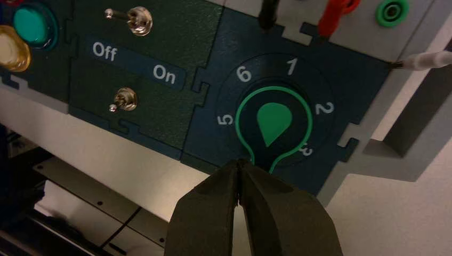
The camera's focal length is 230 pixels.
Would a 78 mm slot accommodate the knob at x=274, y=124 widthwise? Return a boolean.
True

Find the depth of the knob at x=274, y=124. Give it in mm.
123

